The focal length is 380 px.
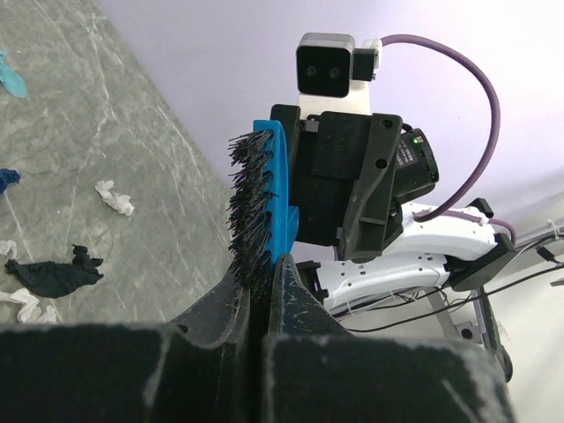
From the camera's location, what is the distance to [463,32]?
0.685 meters

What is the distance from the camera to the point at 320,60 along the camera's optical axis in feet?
0.934

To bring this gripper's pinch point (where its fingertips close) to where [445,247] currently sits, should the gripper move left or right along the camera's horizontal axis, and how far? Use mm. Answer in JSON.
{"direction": "right", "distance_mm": 218}

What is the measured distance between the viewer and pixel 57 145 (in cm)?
45.2

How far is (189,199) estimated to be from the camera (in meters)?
0.659

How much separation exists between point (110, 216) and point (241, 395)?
0.462 metres

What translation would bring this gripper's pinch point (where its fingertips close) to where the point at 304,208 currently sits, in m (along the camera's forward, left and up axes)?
(0.139, -0.022, 0.021)

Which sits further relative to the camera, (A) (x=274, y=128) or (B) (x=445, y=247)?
(B) (x=445, y=247)

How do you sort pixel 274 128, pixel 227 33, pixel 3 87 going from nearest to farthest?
pixel 274 128 → pixel 3 87 → pixel 227 33

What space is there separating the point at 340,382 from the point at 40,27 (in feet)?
2.126

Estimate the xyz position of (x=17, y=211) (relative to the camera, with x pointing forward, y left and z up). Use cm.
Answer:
(37.1, 26.0, 0.0)

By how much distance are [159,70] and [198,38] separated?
0.334 feet

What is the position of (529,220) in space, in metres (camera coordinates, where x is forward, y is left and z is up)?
(0.861, -0.567, -0.021)

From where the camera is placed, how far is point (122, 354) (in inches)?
1.33

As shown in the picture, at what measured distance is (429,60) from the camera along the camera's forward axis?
27.31 inches

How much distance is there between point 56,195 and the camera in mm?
420

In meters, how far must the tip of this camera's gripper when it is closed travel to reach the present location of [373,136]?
0.152

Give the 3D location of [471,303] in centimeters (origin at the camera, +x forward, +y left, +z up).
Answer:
(84.7, -42.6, -20.7)

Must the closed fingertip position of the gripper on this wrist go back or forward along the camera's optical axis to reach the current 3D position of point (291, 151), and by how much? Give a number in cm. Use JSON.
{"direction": "forward", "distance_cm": 12.0}

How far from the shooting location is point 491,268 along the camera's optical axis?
524 mm

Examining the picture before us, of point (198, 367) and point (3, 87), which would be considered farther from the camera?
point (3, 87)

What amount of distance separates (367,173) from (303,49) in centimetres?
10.8

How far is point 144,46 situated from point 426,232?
61.2 cm

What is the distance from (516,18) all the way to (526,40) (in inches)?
1.80

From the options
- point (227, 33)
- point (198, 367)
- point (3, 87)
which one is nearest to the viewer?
point (198, 367)

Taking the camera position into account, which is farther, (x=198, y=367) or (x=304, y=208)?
(x=304, y=208)

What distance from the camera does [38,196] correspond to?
399 millimetres
